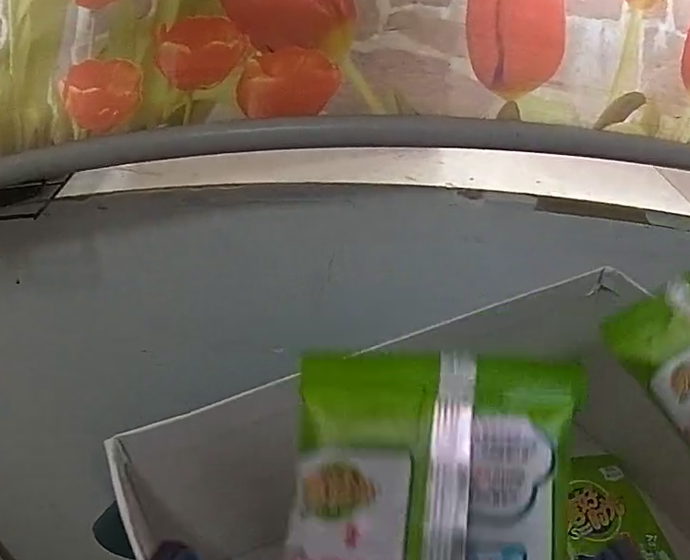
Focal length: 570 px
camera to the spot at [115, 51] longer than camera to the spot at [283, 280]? No.
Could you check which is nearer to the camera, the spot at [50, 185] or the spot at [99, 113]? spot at [99, 113]
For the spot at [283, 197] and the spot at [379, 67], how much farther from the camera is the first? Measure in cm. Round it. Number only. 7
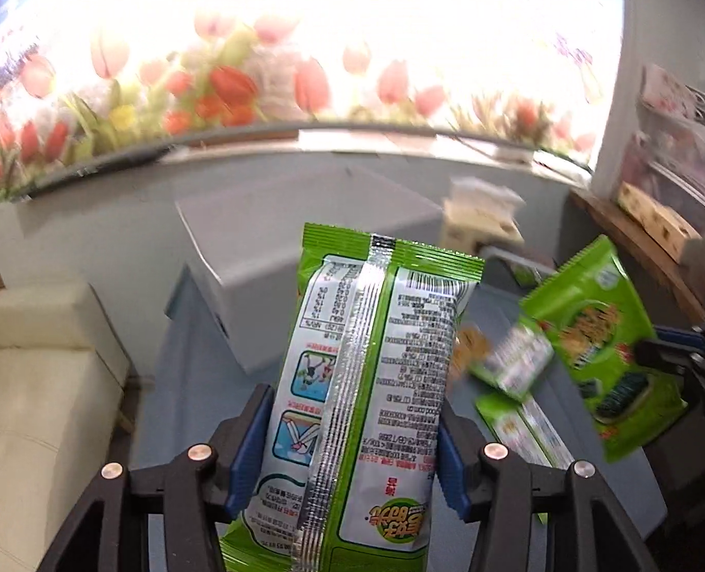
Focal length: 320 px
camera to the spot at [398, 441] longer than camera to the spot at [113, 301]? No.
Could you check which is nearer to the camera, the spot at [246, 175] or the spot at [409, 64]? spot at [409, 64]
